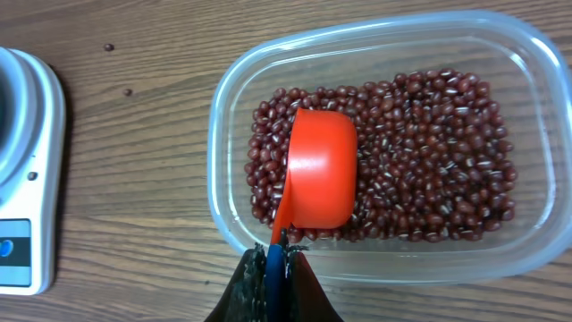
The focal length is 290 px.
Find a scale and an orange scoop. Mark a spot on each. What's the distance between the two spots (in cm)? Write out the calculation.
Scale: pixel (32, 108), depth ≈ 24.1 cm
Orange scoop: pixel (318, 196), depth ≈ 13.1 cm
Gap in the image plane ≈ 23.3 cm
Depth gap = 24.1 - 13.1 = 11.0 cm
Straight-line distance = sqrt(gap in the image plane^2 + depth gap^2) = sqrt(23.3^2 + 11.0^2) = 25.8 cm
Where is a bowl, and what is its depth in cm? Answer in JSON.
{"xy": [324, 63], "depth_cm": 19.9}
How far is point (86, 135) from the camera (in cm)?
26.4
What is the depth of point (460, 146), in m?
0.15
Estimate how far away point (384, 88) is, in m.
0.17
